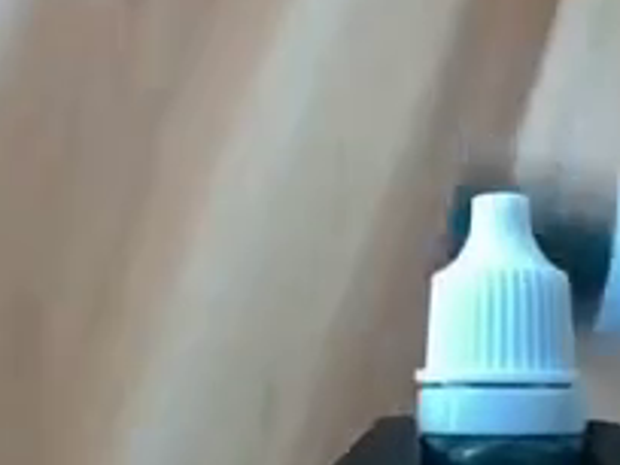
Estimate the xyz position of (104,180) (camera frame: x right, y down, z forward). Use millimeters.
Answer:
(-32, -8, 165)

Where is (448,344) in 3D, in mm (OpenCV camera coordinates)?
(14, 12, 100)

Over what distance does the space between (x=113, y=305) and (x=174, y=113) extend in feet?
0.108

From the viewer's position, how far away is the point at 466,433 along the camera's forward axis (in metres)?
0.095

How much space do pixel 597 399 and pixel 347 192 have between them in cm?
5.2

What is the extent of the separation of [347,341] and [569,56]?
0.061m

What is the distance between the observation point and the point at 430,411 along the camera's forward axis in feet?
0.323

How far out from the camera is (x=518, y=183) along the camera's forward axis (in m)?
0.159

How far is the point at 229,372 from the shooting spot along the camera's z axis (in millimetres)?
155

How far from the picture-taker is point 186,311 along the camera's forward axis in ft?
0.519

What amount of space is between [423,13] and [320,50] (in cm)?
1.9

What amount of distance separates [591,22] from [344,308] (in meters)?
0.064

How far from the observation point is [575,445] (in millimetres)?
95

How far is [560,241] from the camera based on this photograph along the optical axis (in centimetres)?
15.4

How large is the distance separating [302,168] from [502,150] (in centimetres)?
3.3

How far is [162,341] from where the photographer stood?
15.7 cm

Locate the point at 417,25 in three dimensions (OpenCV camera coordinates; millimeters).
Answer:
(19, -35, 168)

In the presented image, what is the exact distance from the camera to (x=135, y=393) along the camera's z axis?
156 mm
